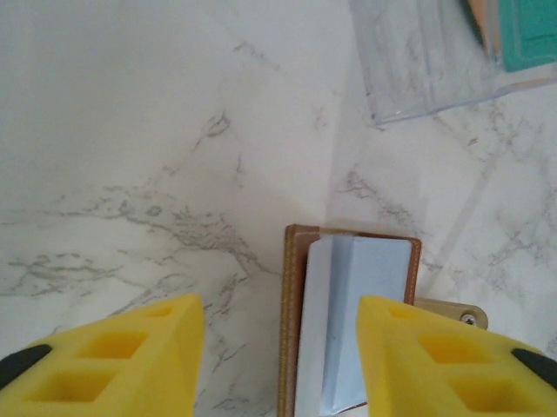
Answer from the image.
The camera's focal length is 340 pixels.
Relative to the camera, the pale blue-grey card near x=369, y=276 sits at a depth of 187mm.
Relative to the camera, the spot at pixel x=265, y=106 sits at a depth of 158mm.
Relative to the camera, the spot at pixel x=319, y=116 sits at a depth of 178mm.
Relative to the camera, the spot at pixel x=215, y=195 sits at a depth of 146mm.
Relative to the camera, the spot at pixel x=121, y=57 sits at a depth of 121mm.
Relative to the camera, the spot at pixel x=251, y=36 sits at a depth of 151mm.
